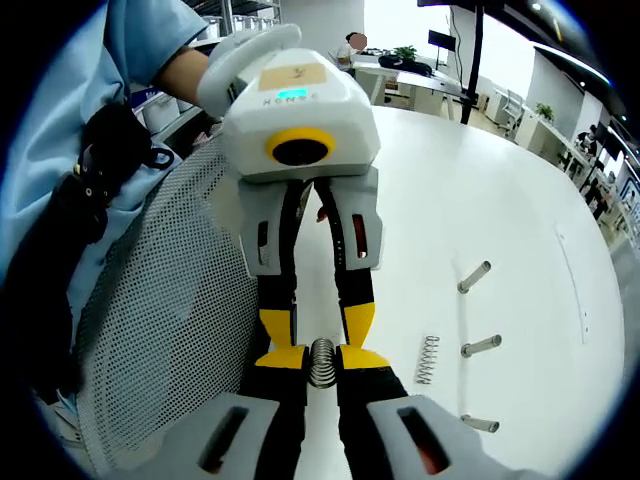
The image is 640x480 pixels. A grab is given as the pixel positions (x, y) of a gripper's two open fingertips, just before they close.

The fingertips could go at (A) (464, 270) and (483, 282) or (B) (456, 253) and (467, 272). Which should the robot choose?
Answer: A

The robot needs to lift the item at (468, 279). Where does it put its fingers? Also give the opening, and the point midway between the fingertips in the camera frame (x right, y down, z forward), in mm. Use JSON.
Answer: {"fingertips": [[460, 259], [485, 298]], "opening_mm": 56, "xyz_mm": [172, 36, 198]}

